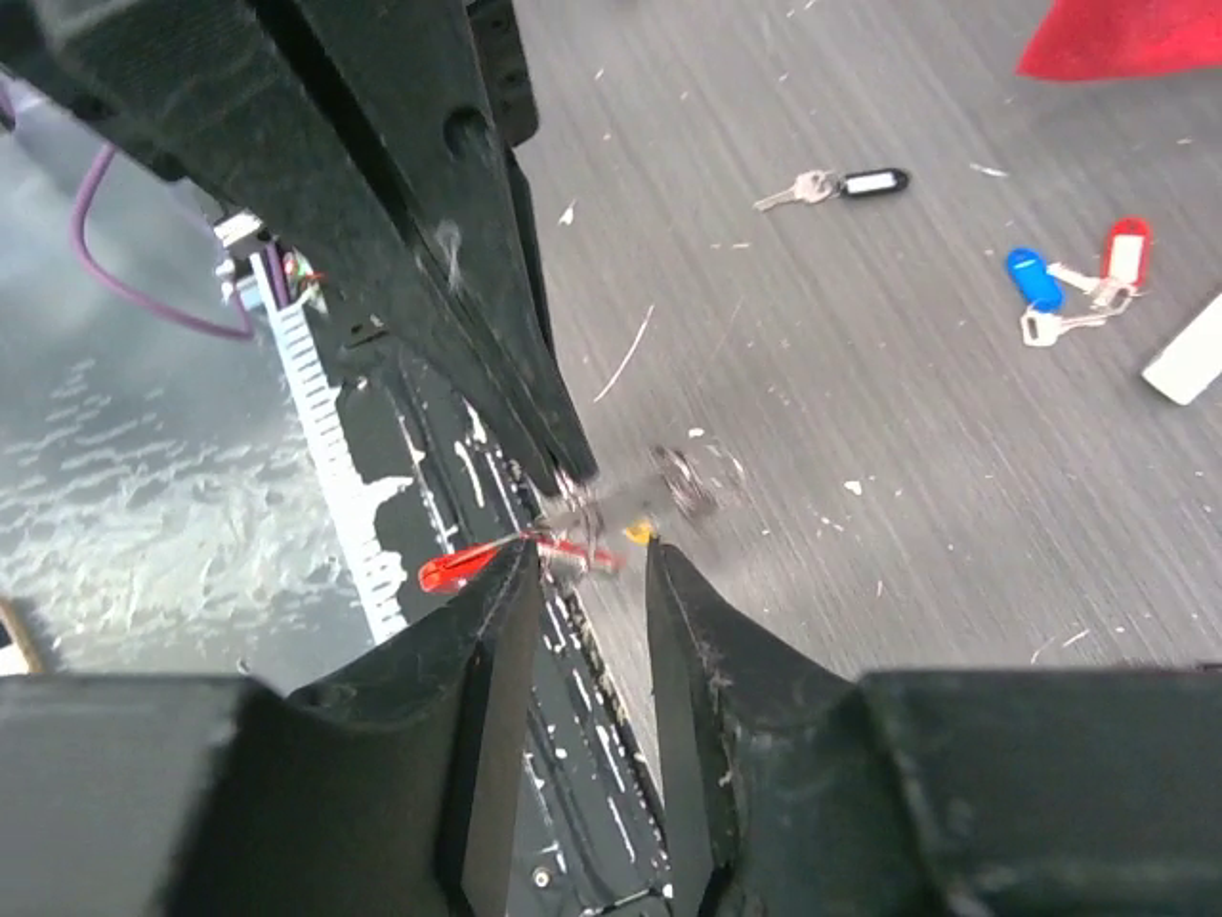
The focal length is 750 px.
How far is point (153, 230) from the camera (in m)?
0.602
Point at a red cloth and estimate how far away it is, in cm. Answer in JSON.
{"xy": [1089, 39], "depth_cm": 36.5}
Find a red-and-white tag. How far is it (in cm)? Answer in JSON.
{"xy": [1127, 256], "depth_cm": 47.2}
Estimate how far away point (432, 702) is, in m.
0.070
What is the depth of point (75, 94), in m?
0.106
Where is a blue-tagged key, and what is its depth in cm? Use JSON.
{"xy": [1037, 285], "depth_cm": 48.1}
